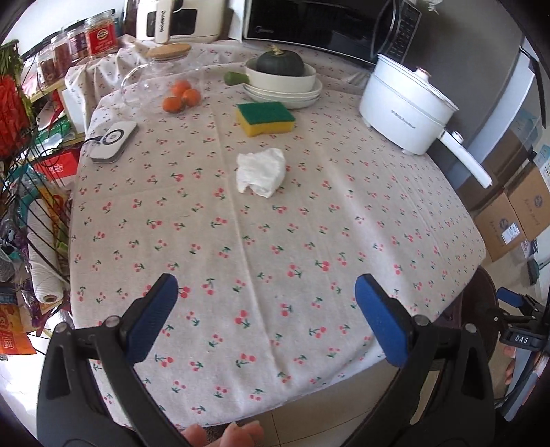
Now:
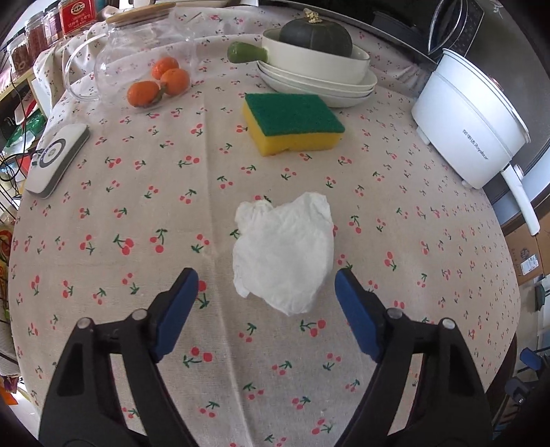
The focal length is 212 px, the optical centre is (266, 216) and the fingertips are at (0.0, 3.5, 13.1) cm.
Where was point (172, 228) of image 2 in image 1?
[204, 168]
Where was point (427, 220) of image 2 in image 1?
[354, 166]
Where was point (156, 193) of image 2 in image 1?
[193, 154]
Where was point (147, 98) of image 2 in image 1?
[176, 107]
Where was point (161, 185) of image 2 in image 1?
[195, 151]
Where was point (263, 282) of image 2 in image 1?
[250, 176]
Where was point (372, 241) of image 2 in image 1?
[313, 174]
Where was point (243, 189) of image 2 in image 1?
[239, 151]
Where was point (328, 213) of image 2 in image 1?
[281, 155]
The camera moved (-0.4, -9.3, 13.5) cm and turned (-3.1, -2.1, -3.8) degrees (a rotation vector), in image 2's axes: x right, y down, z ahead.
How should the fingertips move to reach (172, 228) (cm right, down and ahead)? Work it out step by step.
Same point in image 1: (204, 168)
Lens distortion: too large to triangulate
Depth ≈ 13.6 cm
Right of the camera ≈ -6.5 cm
Down from the camera ≈ 0.8 cm
Offset = (right, down, depth) − fingertips = (-6.5, 0.8, 13.6) − (0.0, 3.5, 13.1) = (-6.5, -2.7, 0.5) cm
Would the fingertips close on that exact spot? no
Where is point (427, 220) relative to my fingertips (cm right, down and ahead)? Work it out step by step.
Same point in image 1: (354, 166)
Lens distortion: too large to triangulate
Depth ≈ 17.3 cm
Right of the camera ≈ 16.7 cm
Down from the camera ≈ 0.4 cm
Offset = (right, down, depth) − fingertips = (16.7, 0.4, 17.3) − (0.0, 3.5, 13.1) = (16.7, -3.1, 4.2) cm
Would the fingertips close on that exact spot? no
